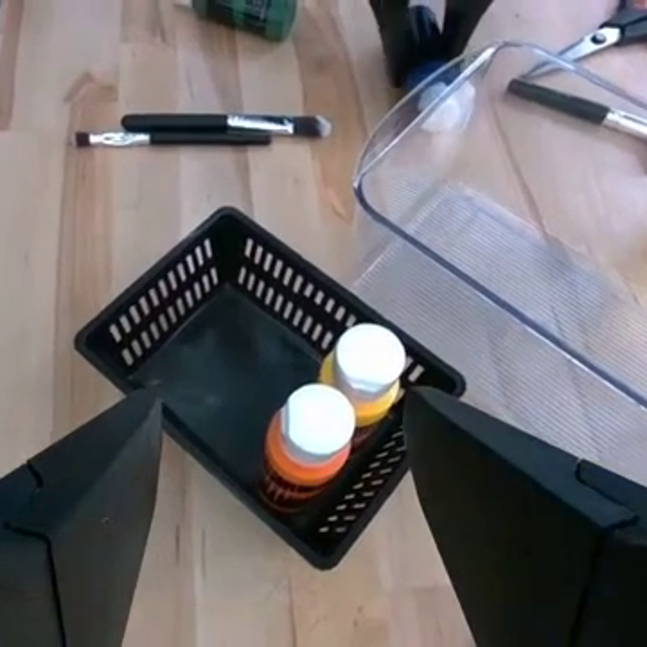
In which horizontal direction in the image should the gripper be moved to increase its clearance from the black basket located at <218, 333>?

right

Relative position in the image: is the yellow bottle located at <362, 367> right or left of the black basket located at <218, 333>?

right

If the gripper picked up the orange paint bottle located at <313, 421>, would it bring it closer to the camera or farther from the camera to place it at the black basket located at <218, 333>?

farther

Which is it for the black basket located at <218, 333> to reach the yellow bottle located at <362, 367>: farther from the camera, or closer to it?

closer

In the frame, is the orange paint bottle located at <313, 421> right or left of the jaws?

right

